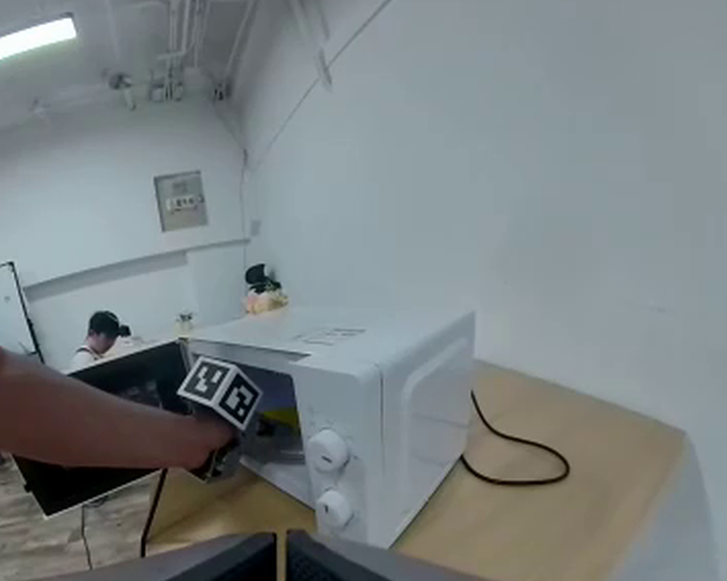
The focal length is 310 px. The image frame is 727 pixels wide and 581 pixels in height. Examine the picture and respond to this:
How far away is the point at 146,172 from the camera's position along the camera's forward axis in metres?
2.554

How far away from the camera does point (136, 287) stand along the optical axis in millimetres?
2478

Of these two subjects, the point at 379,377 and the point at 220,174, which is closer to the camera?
the point at 379,377

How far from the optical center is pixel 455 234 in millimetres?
1113

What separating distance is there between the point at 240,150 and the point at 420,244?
2.622m

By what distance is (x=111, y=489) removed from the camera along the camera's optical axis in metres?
0.350

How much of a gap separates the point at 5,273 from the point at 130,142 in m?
1.705

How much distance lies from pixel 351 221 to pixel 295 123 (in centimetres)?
89.4

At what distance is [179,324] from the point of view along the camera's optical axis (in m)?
2.167

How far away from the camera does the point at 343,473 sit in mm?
259

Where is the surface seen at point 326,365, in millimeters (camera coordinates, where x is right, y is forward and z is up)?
(-31, 265, -64)

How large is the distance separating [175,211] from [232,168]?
29.01 inches

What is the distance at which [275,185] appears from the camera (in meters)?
2.483

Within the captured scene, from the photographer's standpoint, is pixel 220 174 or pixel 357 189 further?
pixel 220 174

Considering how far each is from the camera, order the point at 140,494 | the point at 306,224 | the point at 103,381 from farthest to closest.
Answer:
the point at 306,224, the point at 140,494, the point at 103,381

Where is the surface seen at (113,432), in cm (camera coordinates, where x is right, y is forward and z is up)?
(-25.5, 22.7, -13.6)

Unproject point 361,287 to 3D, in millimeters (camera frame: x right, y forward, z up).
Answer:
(-9, 1676, 17)

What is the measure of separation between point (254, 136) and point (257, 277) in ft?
4.246

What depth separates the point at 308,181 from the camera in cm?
199.0

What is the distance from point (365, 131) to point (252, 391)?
1.378m

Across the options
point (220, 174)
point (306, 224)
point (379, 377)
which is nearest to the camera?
point (379, 377)

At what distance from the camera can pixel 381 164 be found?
138.6 centimetres
